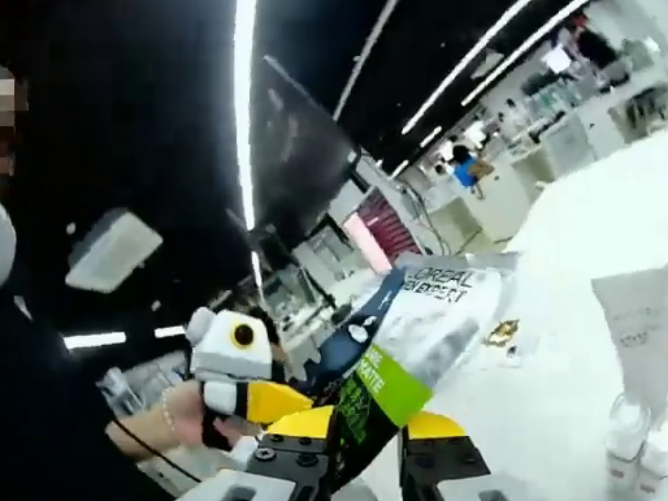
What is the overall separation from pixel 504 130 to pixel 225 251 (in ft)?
18.555

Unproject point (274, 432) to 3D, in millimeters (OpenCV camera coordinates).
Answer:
(-21, 59, 74)

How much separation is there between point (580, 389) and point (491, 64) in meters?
5.573

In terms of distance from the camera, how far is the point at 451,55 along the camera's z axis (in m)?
3.438

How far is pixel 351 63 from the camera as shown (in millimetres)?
2836

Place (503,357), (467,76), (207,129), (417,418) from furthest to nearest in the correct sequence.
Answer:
(467,76), (207,129), (503,357), (417,418)

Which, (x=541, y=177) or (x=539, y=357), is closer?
(x=539, y=357)

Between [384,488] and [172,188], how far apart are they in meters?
3.088

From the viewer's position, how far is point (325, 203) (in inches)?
31.93

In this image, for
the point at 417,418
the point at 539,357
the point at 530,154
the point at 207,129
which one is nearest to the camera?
the point at 417,418

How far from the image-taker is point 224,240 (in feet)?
13.433

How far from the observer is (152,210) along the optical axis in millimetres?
2538

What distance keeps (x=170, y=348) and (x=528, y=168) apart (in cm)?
629.2

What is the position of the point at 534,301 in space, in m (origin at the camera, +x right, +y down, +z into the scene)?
(0.381, 0.087, 0.413)

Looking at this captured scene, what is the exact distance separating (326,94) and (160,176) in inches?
88.69

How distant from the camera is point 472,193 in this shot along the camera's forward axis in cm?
269.2

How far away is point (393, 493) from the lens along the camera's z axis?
0.254m

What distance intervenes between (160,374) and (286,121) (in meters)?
5.027

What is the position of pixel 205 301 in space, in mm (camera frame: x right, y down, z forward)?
(-2593, 953, 5019)

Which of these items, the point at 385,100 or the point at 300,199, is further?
the point at 385,100

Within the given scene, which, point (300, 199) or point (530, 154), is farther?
point (530, 154)

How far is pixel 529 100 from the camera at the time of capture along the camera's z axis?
11.192 ft

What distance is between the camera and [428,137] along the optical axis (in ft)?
16.907
